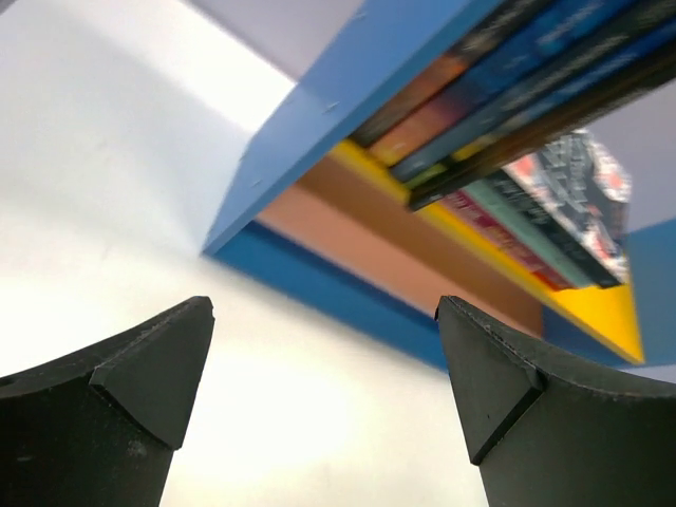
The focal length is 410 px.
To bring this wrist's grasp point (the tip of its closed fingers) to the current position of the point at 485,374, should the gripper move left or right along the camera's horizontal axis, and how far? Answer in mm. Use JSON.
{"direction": "right", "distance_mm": 43}

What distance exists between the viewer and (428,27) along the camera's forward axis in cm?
22.9

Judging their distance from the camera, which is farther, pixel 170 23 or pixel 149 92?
pixel 170 23

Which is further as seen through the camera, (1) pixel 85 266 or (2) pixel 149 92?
(2) pixel 149 92

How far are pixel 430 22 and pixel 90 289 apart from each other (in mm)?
390

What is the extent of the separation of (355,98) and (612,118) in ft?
1.843

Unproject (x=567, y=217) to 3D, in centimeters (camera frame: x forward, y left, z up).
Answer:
(33.3, -18.4, 3.4)

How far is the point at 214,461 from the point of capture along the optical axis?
0.433 m

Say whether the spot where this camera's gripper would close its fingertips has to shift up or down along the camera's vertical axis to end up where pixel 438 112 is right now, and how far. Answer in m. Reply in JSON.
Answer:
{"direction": "up", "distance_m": 0.111}

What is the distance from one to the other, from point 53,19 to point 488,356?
0.611 m

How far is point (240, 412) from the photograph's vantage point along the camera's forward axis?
0.465 metres

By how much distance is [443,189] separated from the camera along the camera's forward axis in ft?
1.002

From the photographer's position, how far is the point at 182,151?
525mm

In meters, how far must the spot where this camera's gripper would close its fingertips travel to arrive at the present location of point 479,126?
0.182

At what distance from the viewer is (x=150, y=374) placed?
10.2 centimetres

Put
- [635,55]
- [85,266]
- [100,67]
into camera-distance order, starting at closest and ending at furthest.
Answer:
[635,55] < [85,266] < [100,67]

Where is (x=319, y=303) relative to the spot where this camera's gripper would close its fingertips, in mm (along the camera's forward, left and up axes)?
(423, 24, -45)

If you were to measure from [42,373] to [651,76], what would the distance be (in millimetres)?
272

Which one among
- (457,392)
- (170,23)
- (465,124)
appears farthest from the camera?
(170,23)

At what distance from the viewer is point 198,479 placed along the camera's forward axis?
0.418m

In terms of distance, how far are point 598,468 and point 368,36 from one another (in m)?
0.339

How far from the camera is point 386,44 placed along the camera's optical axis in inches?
10.99

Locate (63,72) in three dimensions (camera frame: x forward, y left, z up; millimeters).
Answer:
(465, 316, 213)

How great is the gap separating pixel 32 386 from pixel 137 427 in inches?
1.23

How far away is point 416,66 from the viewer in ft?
0.771

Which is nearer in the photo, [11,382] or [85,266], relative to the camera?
[11,382]

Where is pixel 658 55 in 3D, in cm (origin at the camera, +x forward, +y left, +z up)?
(20.2, -15.7, 10.1)
